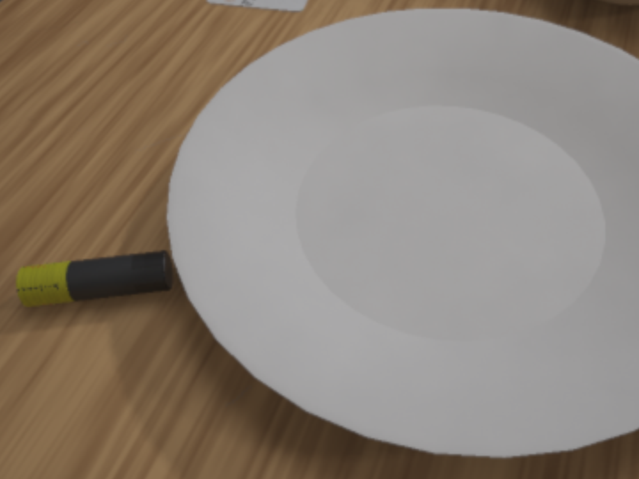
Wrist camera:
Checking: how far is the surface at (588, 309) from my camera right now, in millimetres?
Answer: 197 mm
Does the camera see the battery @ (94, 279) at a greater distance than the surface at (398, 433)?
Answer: yes
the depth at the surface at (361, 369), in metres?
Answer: 0.181 m
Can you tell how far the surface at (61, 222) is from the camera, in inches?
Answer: 9.5 in
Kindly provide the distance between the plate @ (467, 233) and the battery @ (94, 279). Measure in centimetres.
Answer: 13.2 cm
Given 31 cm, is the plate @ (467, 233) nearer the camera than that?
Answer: yes
